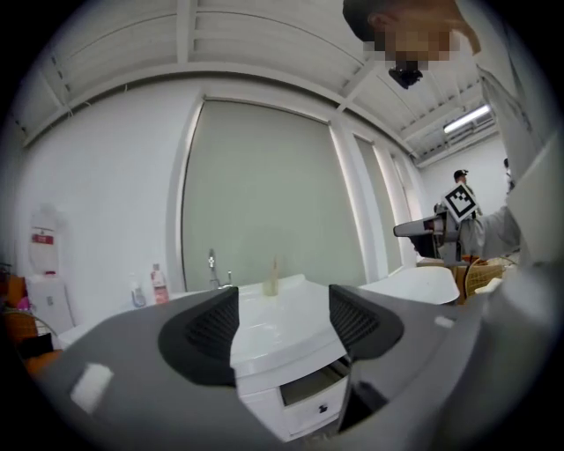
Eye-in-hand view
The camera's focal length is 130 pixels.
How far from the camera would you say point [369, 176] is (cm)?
160.3
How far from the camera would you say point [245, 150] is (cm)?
100.9
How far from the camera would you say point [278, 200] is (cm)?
102.9
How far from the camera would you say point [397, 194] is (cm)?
162.1
